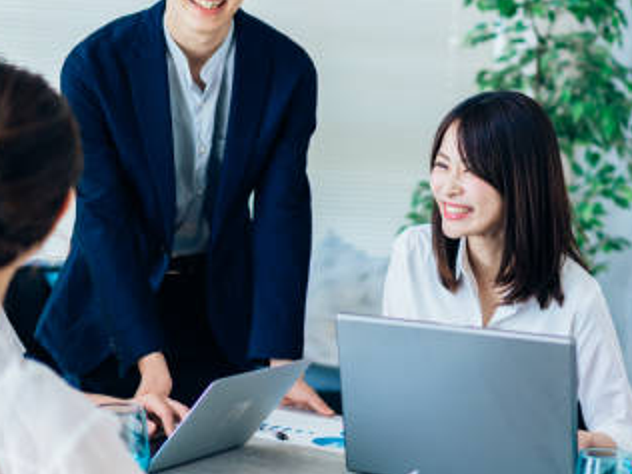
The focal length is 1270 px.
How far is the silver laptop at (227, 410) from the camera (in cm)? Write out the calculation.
Opposite edges: (148, 471), (307, 361)
True span ≈ 27.6 cm
Span in pixels = √((307 - 148)² + (471 - 361)²) = 193 px
Depth = focal length · true span / span in pixels = 1270 · 27.6 / 193 = 181.6 cm
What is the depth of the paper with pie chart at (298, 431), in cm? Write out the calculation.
Opposite edges: (255, 434), (344, 447)
True span ≈ 14.8 cm
Span in pixels = √((344 - 255)² + (447 - 434)²) = 90 px
Depth = focal length · true span / span in pixels = 1270 · 14.8 / 90 = 208.8 cm
